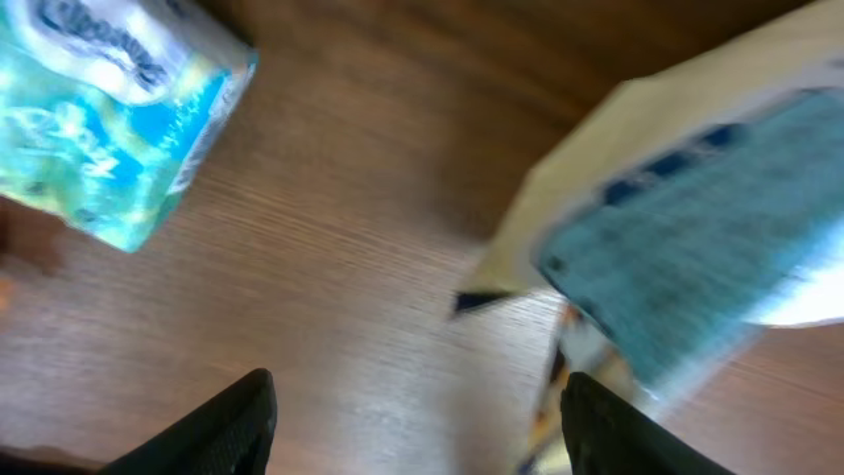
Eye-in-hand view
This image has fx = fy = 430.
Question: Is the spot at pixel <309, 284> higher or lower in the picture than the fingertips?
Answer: higher

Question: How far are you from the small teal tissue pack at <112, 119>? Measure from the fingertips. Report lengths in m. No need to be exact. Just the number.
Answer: 0.10

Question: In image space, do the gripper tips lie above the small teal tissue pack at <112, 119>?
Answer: no

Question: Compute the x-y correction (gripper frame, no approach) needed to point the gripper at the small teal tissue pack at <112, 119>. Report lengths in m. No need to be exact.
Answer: left by 0.08; up by 0.05

